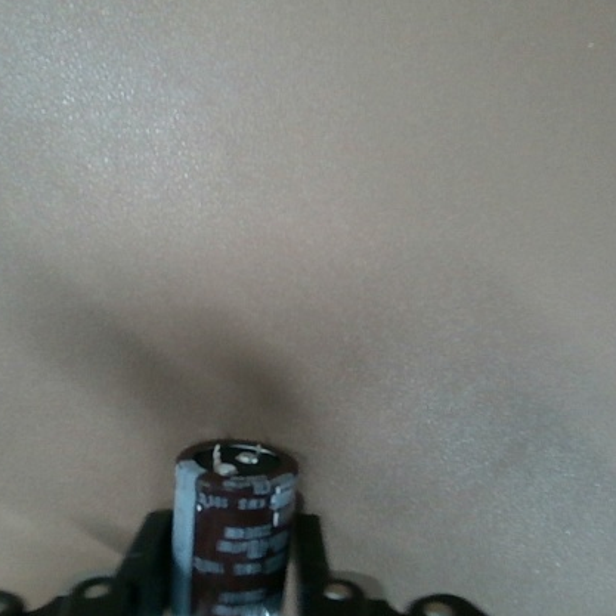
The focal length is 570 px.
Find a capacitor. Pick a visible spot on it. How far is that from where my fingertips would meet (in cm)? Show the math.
Where the fingertips would meet: pixel (231, 566), depth ≈ 16.4 cm
Capacitor: pixel (235, 491), depth ≈ 12.8 cm
Ahead = object depth - fingertip depth = 12.8 - 16.4 = -3.6 cm
Right of the fingertips ≈ 0.3 cm
Down from the fingertips ≈ -3.1 cm
Straight-line distance = √(ahead² + right² + down²) = √((-3.6)² + 0.3² + (-3.1)²) = 4.8 cm
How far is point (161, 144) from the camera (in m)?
0.14
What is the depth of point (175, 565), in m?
0.14
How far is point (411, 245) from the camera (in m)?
0.15
